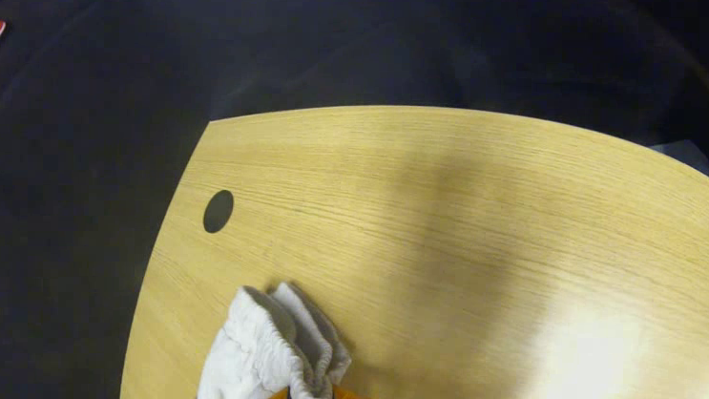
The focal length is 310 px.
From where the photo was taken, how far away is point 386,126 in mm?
275

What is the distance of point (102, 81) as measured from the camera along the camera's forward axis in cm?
27.9

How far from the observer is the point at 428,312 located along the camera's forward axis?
0.608 feet

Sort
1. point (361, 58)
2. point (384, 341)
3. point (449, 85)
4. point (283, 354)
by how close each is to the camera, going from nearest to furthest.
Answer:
1. point (283, 354)
2. point (384, 341)
3. point (361, 58)
4. point (449, 85)

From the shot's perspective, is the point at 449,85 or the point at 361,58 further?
the point at 449,85

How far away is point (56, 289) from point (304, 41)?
58.1 cm

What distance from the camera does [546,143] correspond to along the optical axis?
19.6 centimetres

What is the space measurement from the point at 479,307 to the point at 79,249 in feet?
1.580

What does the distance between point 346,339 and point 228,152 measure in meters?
0.317

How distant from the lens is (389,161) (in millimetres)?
256

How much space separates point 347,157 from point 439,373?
214 millimetres

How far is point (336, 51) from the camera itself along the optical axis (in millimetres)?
475

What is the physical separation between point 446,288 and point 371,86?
47.4 centimetres

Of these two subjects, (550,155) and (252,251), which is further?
(252,251)

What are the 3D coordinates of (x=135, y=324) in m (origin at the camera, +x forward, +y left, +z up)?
(0.361, 0.354, -0.214)

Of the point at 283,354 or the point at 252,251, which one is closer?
the point at 283,354

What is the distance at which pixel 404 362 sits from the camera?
17.5cm

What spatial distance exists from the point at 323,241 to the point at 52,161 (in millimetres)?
366

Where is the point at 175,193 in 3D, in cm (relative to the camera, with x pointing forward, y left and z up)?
(42.9, 28.1, 2.3)

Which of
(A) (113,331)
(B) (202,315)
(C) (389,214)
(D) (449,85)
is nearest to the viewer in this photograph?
(C) (389,214)

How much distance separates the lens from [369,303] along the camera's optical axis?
0.678 ft

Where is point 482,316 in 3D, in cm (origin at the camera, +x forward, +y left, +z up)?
(16.8, -8.4, -7.8)

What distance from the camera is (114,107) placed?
31.1cm
